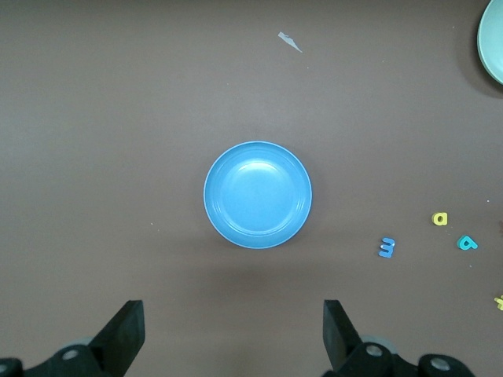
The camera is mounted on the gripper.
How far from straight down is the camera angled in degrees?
4
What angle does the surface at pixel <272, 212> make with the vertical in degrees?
87
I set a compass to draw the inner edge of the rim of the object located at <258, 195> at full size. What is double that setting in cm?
18
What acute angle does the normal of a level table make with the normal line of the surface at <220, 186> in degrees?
21
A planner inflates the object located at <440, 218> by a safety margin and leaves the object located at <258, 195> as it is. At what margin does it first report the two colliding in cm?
24
